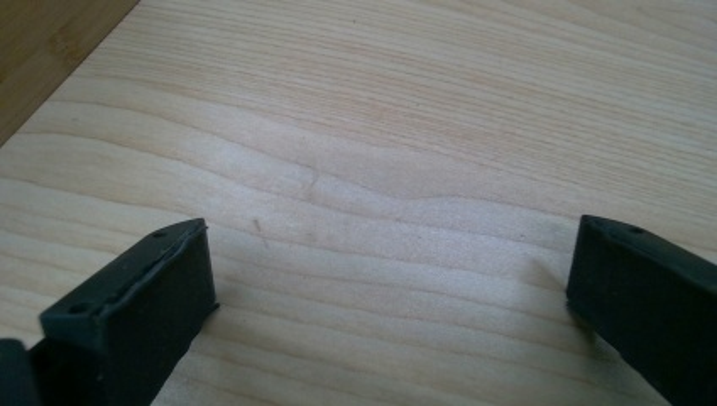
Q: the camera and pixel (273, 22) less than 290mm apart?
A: yep
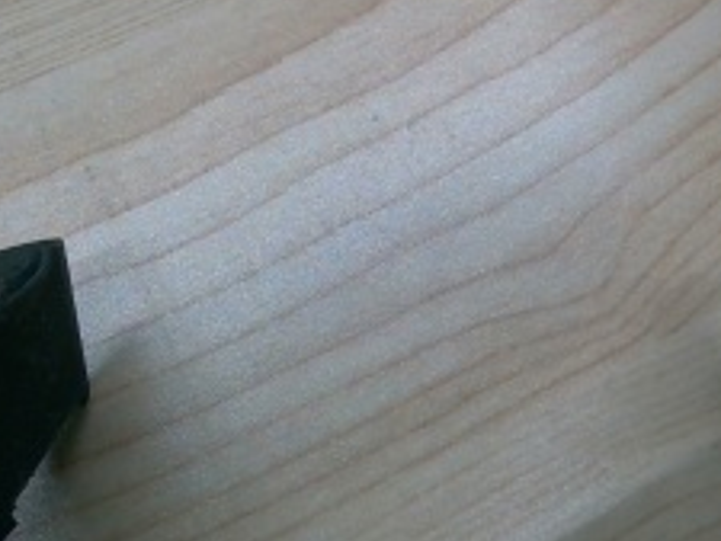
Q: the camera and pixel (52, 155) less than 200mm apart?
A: yep
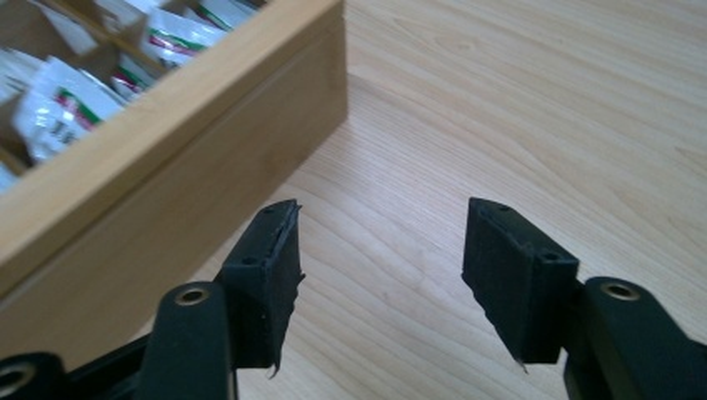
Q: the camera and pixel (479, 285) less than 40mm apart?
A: nope
